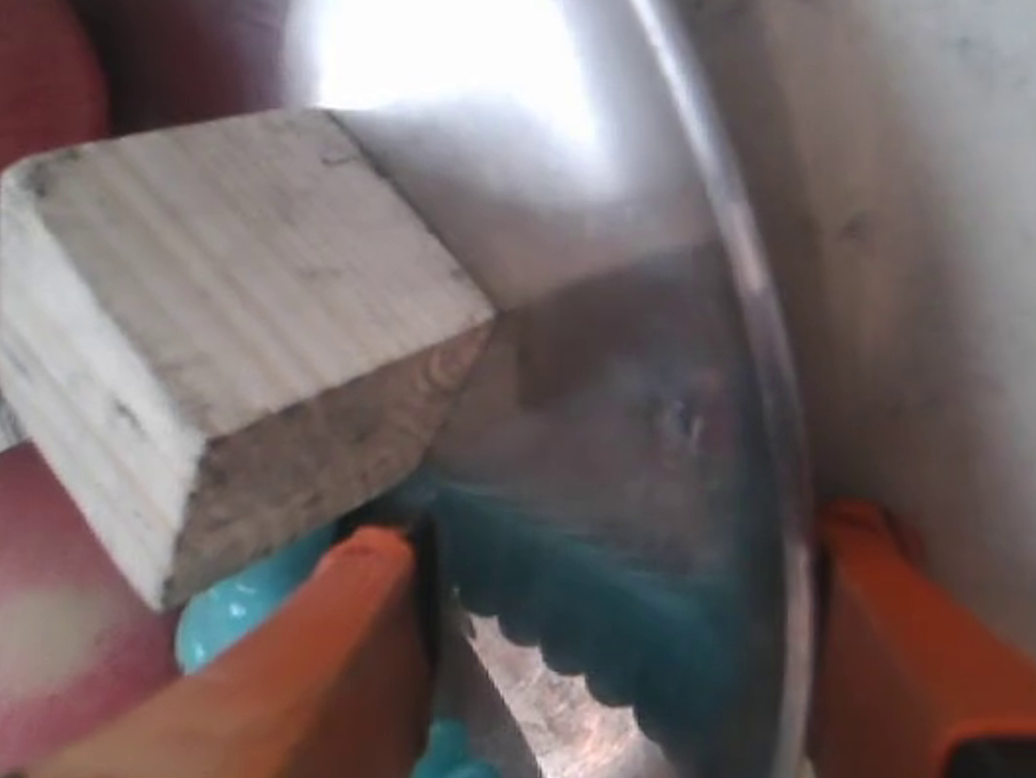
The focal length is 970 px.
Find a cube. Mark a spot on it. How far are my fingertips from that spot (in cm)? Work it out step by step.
Where the fingertips would meet: pixel (620, 578), depth ~ 12.0 cm
Cube: pixel (217, 339), depth ~ 13.1 cm
Ahead = object depth - fingertip depth = 13.1 - 12.0 = 1.1 cm
Right of the fingertips ~ -5.4 cm
Down from the fingertips ~ -2.9 cm
Total distance = sqrt(ahead**2 + right**2 + down**2) = sqrt(1.1**2 + (-5.4)**2 + (-2.9)**2) = 6.2 cm
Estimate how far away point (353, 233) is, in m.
0.15
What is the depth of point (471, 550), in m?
0.17
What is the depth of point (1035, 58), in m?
0.09
